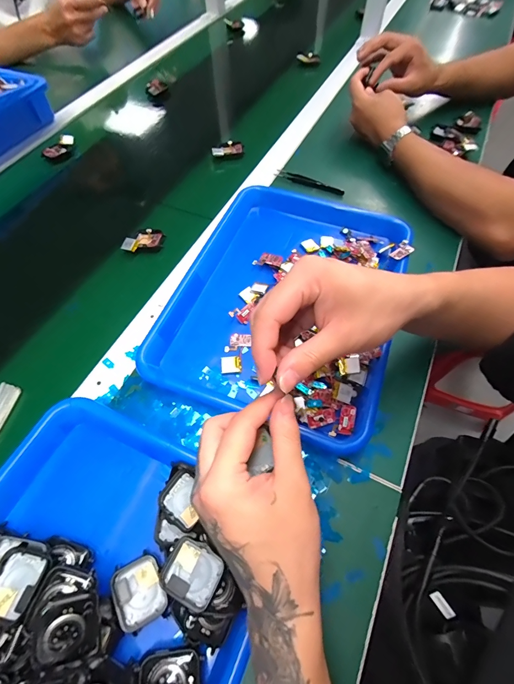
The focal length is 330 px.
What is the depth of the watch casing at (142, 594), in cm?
25.9
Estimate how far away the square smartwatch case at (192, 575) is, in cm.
25.0
